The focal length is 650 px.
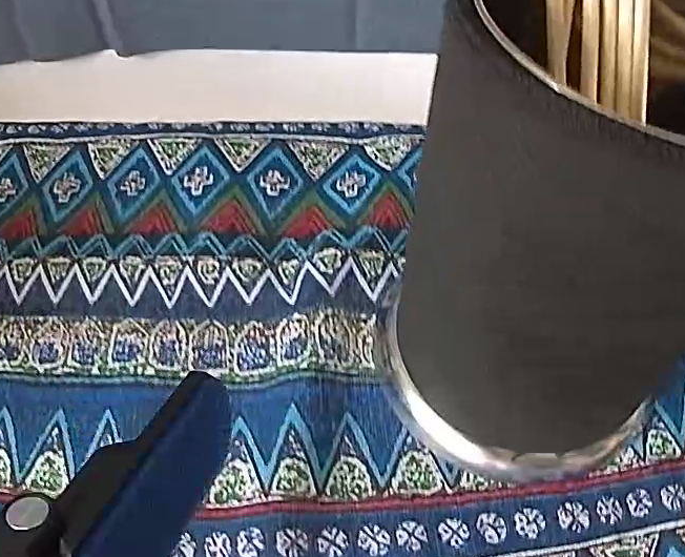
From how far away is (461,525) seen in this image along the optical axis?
0.733ft

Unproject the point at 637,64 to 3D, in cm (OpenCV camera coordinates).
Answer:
(9.1, -6.7, 18.0)

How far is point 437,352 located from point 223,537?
103mm

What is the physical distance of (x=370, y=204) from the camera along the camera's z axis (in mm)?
311

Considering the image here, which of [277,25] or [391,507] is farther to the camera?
[277,25]

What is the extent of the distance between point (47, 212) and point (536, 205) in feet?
0.799

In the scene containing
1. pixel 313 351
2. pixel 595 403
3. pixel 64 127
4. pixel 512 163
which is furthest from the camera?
pixel 64 127

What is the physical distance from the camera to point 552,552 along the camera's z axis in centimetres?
21.6

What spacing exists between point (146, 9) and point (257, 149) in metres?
0.116

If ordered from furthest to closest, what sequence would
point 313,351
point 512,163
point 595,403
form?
point 313,351
point 595,403
point 512,163

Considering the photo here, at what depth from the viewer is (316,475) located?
0.764 feet

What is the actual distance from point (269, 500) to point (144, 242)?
0.131 metres

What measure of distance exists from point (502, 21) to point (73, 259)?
216mm

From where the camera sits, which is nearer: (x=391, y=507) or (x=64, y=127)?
(x=391, y=507)

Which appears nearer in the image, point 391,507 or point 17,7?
point 391,507

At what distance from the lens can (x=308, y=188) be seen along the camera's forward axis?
0.314 m

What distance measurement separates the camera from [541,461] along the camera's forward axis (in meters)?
0.239

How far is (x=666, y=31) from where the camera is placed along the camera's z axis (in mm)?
181

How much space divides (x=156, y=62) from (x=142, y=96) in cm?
2.5

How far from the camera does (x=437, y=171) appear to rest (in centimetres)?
17.9

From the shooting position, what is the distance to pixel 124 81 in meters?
0.364

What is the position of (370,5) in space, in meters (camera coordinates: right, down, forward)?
(0.012, -0.154, 0.346)

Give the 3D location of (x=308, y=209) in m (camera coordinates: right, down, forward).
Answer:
(-0.016, -0.032, 0.307)
